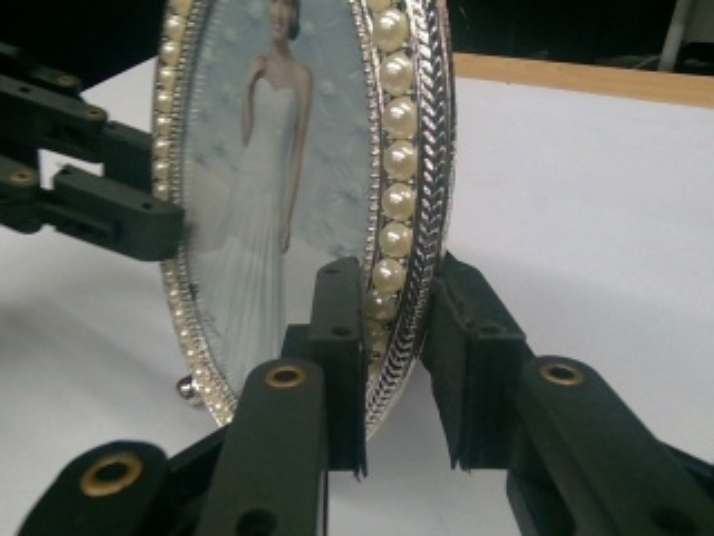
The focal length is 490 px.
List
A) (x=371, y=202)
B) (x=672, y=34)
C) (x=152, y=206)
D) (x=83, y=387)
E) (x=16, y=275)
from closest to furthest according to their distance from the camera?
(x=371, y=202), (x=152, y=206), (x=83, y=387), (x=16, y=275), (x=672, y=34)

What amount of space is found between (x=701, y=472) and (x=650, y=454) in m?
0.01

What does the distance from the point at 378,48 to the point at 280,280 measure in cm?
7.1

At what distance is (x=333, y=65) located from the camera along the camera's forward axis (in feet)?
0.33

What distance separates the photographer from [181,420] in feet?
0.64

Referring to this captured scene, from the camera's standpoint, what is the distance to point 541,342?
0.20 metres

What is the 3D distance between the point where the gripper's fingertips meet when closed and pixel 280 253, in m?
0.04

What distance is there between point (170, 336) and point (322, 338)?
0.583ft

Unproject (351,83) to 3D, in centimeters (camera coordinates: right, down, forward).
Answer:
(-0.1, -3.7, 9.8)

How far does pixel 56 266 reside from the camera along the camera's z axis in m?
0.28

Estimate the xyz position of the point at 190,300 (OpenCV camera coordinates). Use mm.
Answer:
(-60, 12, 174)

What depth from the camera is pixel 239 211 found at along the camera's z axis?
15.1 centimetres

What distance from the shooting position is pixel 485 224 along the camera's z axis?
0.26m

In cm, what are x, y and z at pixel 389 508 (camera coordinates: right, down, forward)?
(1.1, 8.0, 16.1)

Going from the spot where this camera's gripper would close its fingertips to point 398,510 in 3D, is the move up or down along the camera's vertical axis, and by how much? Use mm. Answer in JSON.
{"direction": "down", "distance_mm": 74}

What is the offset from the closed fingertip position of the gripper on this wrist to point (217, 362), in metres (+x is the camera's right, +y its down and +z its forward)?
(-0.057, 0.027, 0.056)

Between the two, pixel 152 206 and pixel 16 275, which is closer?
pixel 152 206

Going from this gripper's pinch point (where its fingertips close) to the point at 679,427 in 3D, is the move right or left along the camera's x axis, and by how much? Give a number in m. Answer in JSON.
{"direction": "right", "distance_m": 0.105}

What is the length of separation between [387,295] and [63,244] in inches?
10.68

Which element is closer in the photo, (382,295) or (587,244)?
(382,295)

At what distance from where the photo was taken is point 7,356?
9.09 inches

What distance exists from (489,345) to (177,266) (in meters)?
0.13

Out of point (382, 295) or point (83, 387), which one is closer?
point (382, 295)

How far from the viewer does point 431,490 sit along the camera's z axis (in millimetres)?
163

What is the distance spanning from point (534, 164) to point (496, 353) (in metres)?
0.24

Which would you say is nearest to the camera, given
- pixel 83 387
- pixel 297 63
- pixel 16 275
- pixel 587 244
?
pixel 297 63

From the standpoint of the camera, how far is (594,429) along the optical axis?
59 mm
